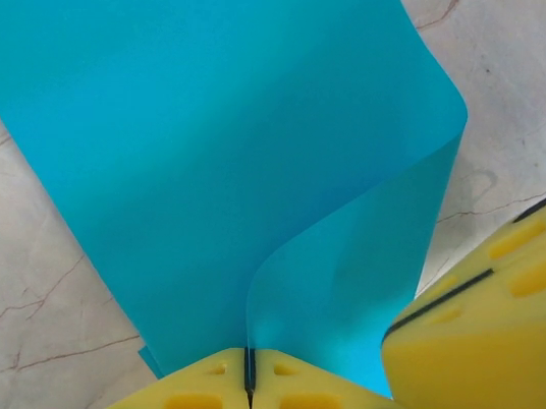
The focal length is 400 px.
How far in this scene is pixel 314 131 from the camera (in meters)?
0.10

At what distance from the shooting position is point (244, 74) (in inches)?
3.55

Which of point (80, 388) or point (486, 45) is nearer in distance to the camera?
point (80, 388)

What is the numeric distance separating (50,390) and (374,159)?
91 mm

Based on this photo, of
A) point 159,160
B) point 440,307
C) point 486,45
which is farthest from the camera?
point 486,45

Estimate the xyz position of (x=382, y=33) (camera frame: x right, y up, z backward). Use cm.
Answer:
(2.7, 4.2, -10.2)

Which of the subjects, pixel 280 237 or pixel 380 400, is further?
pixel 280 237

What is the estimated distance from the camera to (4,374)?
77 millimetres

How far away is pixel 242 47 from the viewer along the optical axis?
3.53 inches

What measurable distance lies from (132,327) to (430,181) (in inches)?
3.26

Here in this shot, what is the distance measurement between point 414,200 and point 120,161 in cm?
7.3

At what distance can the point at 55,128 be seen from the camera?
0.256 feet

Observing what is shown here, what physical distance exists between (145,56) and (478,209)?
96mm

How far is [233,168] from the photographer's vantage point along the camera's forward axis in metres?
0.09

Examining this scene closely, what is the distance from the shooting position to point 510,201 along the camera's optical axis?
119 mm

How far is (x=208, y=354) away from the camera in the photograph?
0.09 meters

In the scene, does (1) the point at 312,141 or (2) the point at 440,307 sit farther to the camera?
(1) the point at 312,141

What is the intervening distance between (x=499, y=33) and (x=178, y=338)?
0.387 feet

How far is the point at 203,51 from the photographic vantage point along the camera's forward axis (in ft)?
0.28

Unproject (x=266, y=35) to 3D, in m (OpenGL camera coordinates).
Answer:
(-0.002, 0.038, -0.091)

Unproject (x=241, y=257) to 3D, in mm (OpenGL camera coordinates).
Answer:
(-7, -12, -91)

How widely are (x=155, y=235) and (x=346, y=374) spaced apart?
0.06 m

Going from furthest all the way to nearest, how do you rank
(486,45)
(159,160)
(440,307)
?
(486,45), (159,160), (440,307)
